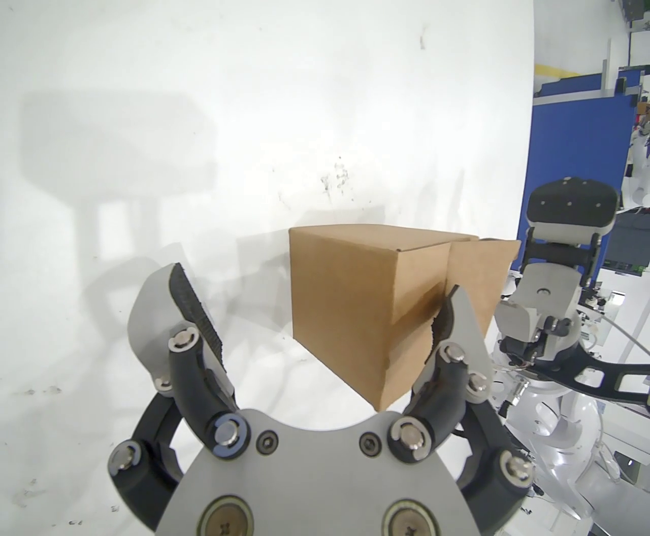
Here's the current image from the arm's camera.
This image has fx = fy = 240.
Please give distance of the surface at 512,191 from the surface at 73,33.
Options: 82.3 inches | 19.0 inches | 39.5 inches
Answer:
19.0 inches
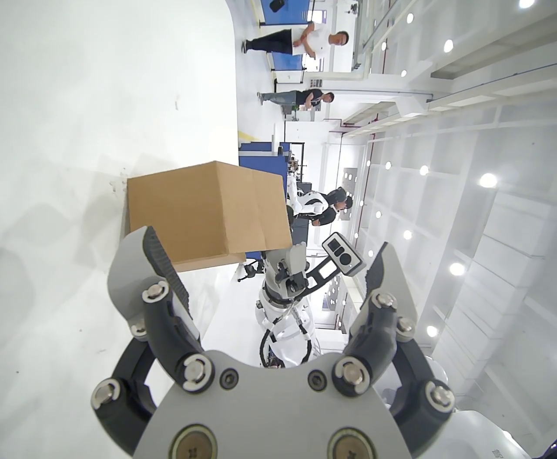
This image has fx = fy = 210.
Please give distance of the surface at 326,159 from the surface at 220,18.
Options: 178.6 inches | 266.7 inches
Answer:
266.7 inches
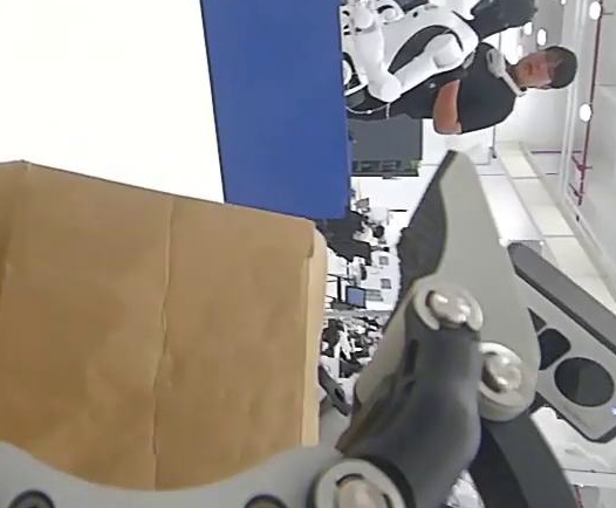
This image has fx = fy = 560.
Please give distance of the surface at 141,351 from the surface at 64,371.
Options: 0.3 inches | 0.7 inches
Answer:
0.7 inches
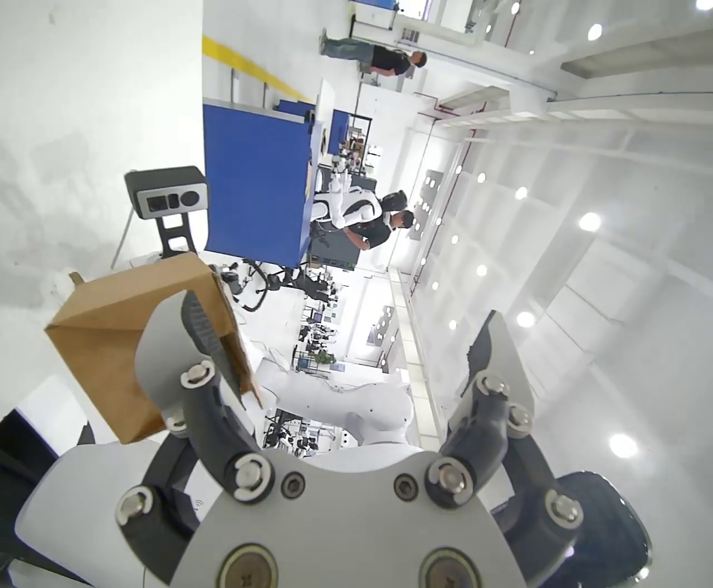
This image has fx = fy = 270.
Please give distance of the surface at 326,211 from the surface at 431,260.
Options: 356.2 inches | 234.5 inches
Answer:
234.5 inches
